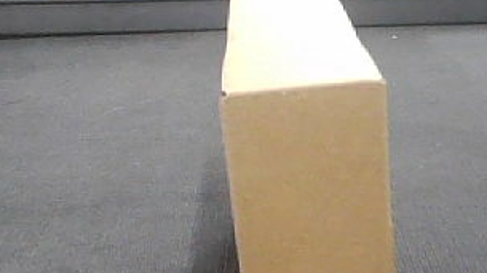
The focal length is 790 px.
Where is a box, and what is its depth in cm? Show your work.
Location: (305, 93)
Opposite edges: (230, 192), (389, 183)
Apparent span = √((389 - 230)² + (192 - 183)²) = 159 px
Real span ≈ 5.0 cm
Distance = focal length · real span / apparent span = 790 · 5.0 / 159 = 24.8 cm
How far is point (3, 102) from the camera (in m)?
0.750
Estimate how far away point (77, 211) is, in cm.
51.9
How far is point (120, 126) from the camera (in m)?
0.670
